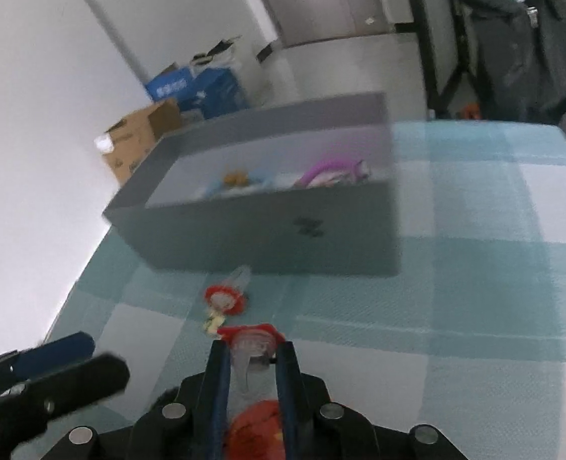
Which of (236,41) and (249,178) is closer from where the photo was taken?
(249,178)

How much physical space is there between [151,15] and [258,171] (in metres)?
1.435

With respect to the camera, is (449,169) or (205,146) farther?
(205,146)

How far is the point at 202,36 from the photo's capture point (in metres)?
1.454

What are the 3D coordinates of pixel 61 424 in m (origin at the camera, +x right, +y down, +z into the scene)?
(-0.156, 0.134, 0.144)

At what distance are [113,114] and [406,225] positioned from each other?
1.158 metres

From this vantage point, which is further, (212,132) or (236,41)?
(236,41)

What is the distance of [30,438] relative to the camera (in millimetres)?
60

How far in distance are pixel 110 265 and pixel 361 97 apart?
0.243m

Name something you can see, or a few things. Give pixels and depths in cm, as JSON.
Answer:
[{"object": "table", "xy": [471, 350], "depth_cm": 11.6}]

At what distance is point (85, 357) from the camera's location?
15.7 centimetres

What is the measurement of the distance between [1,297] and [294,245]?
3.226ft

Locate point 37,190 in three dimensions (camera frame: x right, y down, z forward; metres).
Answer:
(-0.757, -0.153, 0.746)

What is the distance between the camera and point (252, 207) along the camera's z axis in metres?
0.144

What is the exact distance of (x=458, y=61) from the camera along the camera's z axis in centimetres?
105.3

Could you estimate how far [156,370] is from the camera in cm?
16.0

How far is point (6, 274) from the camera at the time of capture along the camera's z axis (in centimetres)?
64.9

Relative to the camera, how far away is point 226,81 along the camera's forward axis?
3.893ft
